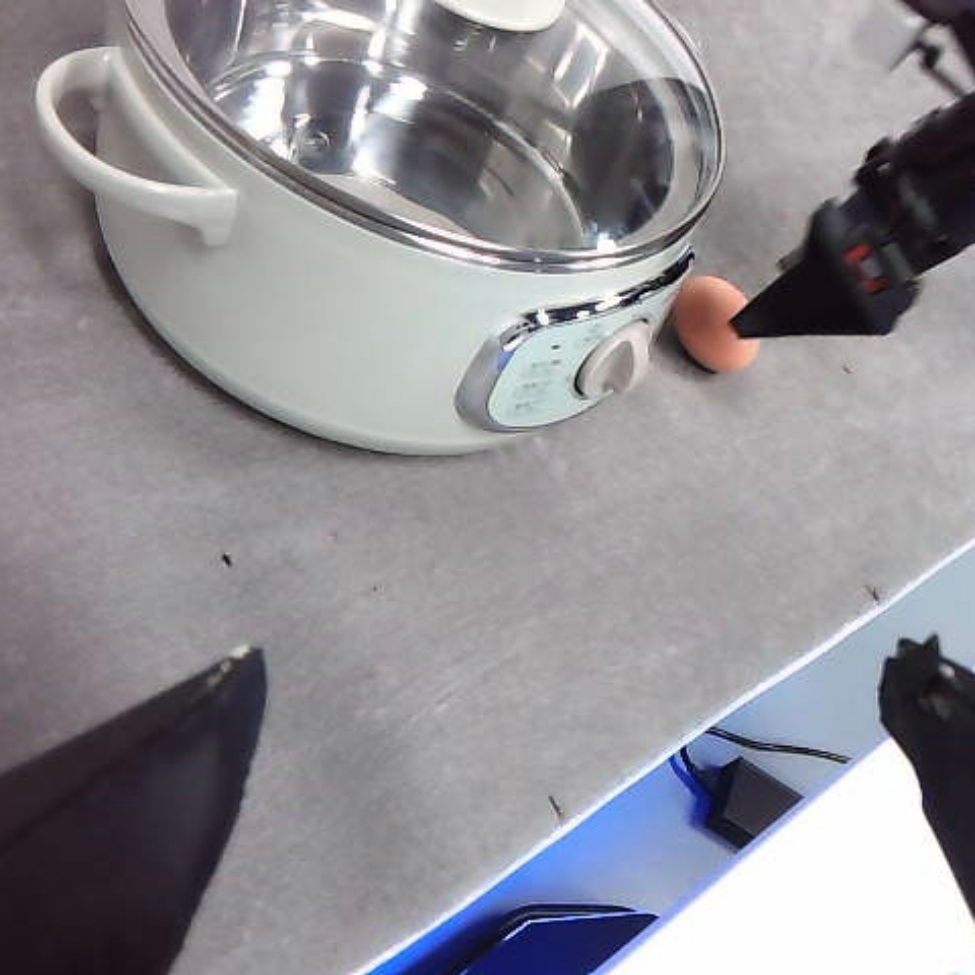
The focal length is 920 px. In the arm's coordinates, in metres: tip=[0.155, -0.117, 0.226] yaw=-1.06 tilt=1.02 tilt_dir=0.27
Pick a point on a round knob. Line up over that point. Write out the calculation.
Round knob: pixel (616, 366)
Spot straight below the gripper: (331, 942)
Gap right in the picture ≈ 0.070 m
Gap up in the picture ≈ 0.202 m
Picture right, in the arm's axes = (cos(yaw), sin(yaw)) = (cos(-1.06), sin(-1.06)) = (0.489, -0.872)
Picture up, in the arm's axes = (-sin(yaw), cos(yaw)) = (0.872, 0.489)
Move = gap right × picture right + gap up × picture up = 0.070 × (0.489, -0.872) + 0.202 × (0.872, 0.489) = (0.210, 0.038) m
Goal = tip + move = (0.155, -0.117) + (0.210, 0.038) = (0.365, -0.079) m
Distance to move = √(0.210² + 0.038²) = 0.213 m
Already lined up (within 0.02 m)? 0.213 ≥ 0.02, so no
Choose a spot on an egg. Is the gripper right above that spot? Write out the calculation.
Egg: pixel (707, 303)
Spot straight below the gripper: (331, 942)
Gap right in the picture ≈ 0.150 m
Gap up in the picture ≈ 0.318 m
Picture right, in the arm's axes = (cos(yaw), sin(yaw)) = (cos(-1.06), sin(-1.06)) = (0.489, -0.872)
Picture up, in the arm's axes = (-sin(yaw), cos(yaw)) = (0.872, 0.489)
Move = gap right × picture right + gap up × picture up = 0.150 × (0.489, -0.872) + 0.318 × (0.872, 0.489) = (0.351, 0.025) m
Goal = tip + move = (0.155, -0.117) + (0.351, 0.025) = (0.506, -0.092) m
Distance to move = √(0.351² + 0.025²) = 0.352 m
Lined up (within 0.02 m)? 0.352 ≥ 0.02, so no
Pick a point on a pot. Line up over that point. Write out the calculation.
Pot: pixel (508, 193)
Spot straight below the gripper: (331, 942)
Gap right in the picture ≈ 0.027 m
Gap up in the picture ≈ 0.325 m
Picture right, in the arm's axes = (cos(yaw), sin(yaw)) = (cos(-1.06), sin(-1.06)) = (0.489, -0.872)
Picture up, in the arm's axes = (-sin(yaw), cos(yaw)) = (0.872, 0.489)
Move = gap right × picture right + gap up × picture up = 0.027 × (0.489, -0.872) + 0.325 × (0.872, 0.489) = (0.297, 0.135) m
Goal = tip + move = (0.155, -0.117) + (0.297, 0.135) = (0.452, 0.018) m
Distance to move = √(0.297² + 0.135²) = 0.326 m
Already lined up (within 0.02 m)? 0.326 ≥ 0.02, so no
